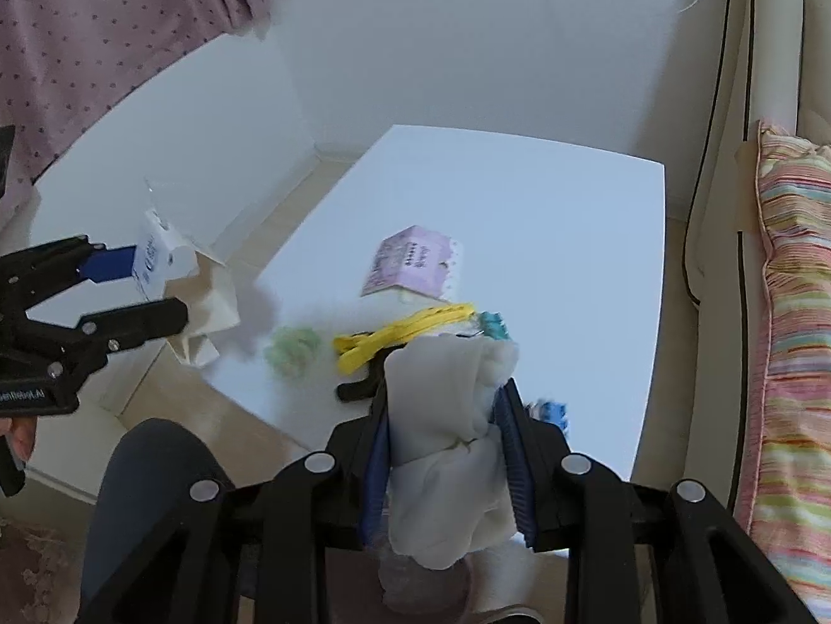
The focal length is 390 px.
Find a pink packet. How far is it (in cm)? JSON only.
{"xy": [416, 266], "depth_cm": 29.9}
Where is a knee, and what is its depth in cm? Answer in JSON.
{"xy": [147, 493], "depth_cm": 23.2}
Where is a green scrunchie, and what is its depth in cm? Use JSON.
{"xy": [293, 351], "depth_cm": 28.7}
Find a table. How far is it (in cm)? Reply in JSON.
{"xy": [558, 215], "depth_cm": 33.9}
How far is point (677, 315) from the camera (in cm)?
78.3
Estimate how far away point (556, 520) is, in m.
0.064
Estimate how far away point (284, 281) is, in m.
0.338
